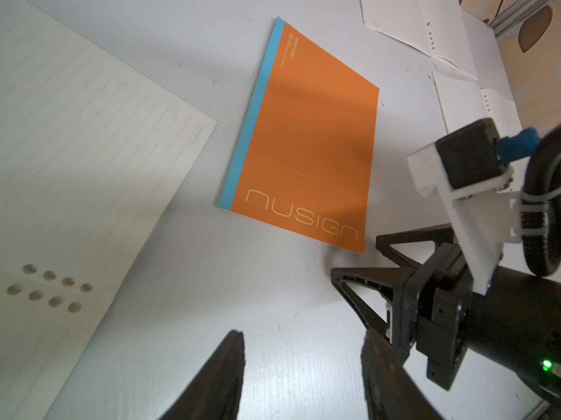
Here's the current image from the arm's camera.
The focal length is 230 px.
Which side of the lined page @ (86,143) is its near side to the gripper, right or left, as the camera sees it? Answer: Right
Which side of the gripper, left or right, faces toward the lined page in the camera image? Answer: Left
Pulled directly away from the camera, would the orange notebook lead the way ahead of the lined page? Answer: Yes
